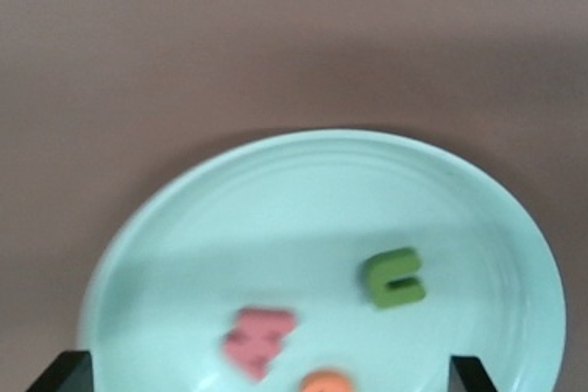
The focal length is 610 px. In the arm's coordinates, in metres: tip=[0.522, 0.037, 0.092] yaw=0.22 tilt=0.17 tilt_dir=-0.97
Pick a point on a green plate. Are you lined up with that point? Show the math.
Green plate: pixel (468, 225)
Where the gripper would land: (273, 231)
Offset right in the picture ≈ 0.083 m
Offset up in the picture ≈ 0.000 m
Picture right, in the arm's axes = (cos(yaw), sin(yaw)) = (cos(0.22), sin(0.22)) = (0.976, 0.218)
Picture up, in the arm's axes = (-sin(yaw), cos(yaw)) = (-0.218, 0.976)
Move = offset right × picture right + offset up × picture up = 0.083 × (0.976, 0.218) + 0.000 × (-0.218, 0.976) = (0.081, 0.018) m
Target = tip + move = (0.522, 0.037) + (0.081, 0.018) = (0.603, 0.055) m
Distance to move = √(0.081² + 0.018²) = 0.083 m
Lined up (within 0.02 m)? 0.083 ≥ 0.02, so no
